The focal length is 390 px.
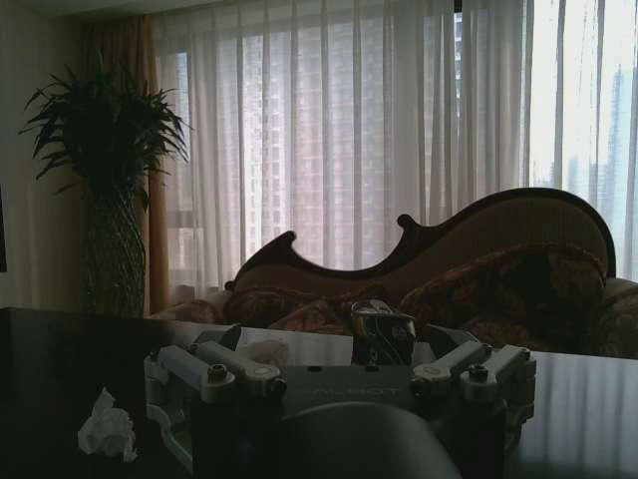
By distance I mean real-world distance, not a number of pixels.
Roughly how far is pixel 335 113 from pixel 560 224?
54.23 inches

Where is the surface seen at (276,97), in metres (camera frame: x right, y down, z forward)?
(-0.243, -0.906, 2.436)

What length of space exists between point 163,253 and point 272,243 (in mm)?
1135

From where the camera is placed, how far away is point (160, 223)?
2.654m

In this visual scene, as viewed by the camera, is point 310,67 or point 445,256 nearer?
point 445,256

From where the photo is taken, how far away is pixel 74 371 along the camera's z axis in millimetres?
434

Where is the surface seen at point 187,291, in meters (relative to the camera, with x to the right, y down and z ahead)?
(-0.890, 0.348, 2.719)

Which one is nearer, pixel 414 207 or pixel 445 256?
pixel 445 256

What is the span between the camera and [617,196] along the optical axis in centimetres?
198.4

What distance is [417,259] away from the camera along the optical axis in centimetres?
168.0

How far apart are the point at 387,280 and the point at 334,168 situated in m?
0.932

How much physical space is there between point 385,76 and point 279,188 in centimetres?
91.0

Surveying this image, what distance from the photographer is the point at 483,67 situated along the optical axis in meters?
2.129

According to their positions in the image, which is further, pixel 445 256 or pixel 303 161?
pixel 303 161

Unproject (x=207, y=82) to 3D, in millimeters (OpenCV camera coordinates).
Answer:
(-712, -1057, 2567)

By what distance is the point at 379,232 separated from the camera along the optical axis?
2.315 meters

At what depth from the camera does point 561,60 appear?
2.020 metres

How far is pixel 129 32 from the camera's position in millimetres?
2537

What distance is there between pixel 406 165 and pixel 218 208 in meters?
1.239

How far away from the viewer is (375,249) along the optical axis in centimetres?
232.7

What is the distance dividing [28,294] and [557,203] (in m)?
2.867
